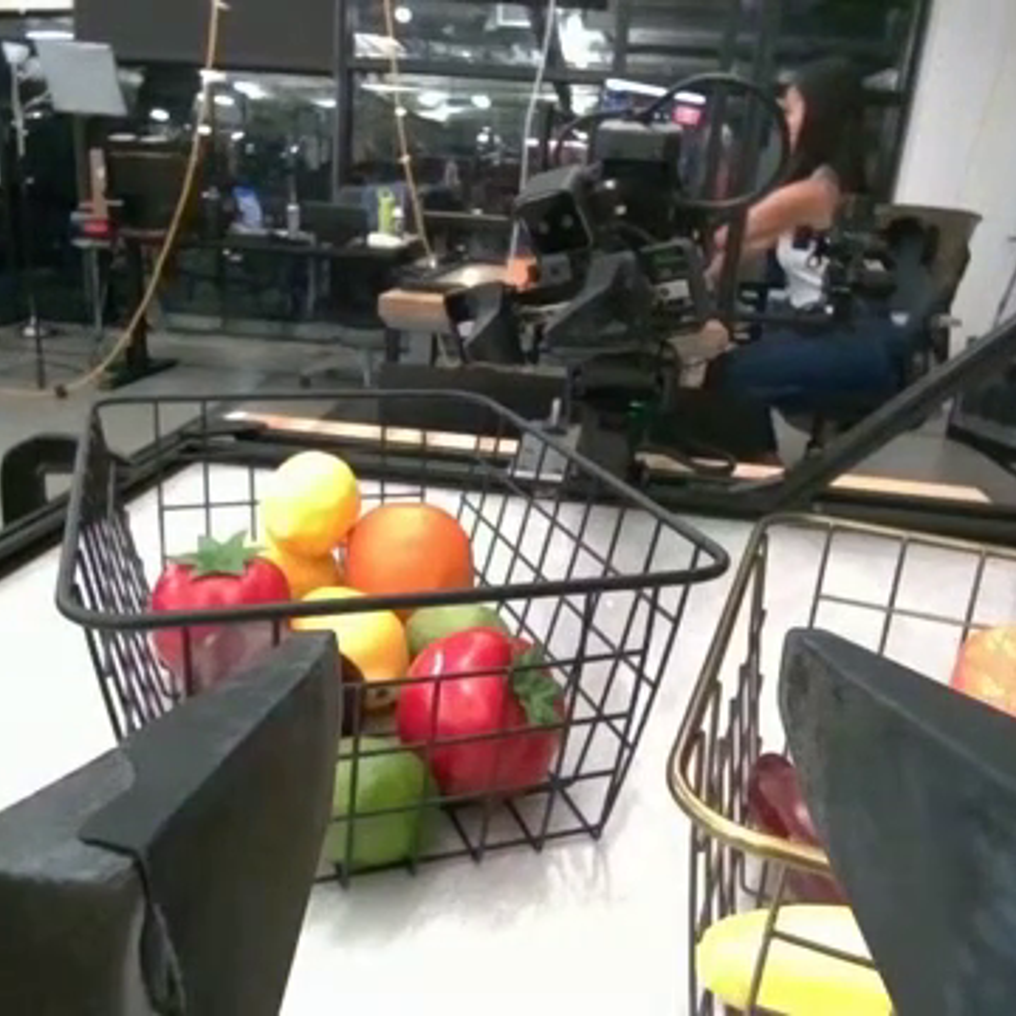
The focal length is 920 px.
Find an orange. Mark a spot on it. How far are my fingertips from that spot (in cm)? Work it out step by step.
Where the fingertips would meet: pixel (562, 676), depth ≈ 11.0 cm
Orange: pixel (407, 551), depth ≈ 44.7 cm
Ahead = object depth - fingertip depth = 44.7 - 11.0 = 33.7 cm
Right of the fingertips ≈ -4.4 cm
Down from the fingertips ≈ -0.2 cm
Total distance = sqrt(ahead^2 + right^2 + down^2) = sqrt(33.7^2 + (-4.4)^2 + (-0.2)^2) = 34.0 cm
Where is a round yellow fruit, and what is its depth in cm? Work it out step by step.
Pixel: (314, 495)
Edge pixels: (311, 452), (311, 557)
Size in pixels = 557 - 452 = 105 px
True size ≈ 5.6 cm
Distance from the camera = focal length * true size / size in pixels = 920 * 5.6 / 105 = 49.1 cm
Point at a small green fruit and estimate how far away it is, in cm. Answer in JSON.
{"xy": [385, 836], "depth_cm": 33.8}
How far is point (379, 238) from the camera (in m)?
4.399
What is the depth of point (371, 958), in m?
0.308
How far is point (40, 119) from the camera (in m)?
4.380
